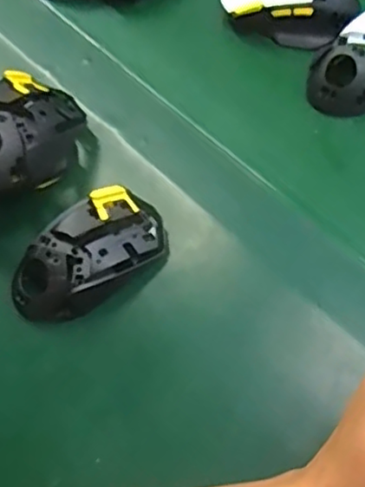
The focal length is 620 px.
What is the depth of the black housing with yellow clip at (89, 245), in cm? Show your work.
Opposite edges: (14, 307), (155, 208)
Real size ≈ 12.7 cm
Apparent size = √((155 - 14)² + (307 - 208)²) = 172 px
Distance from the camera = focal length × real size / apparent size = 620 × 12.7 / 172 = 45.8 cm
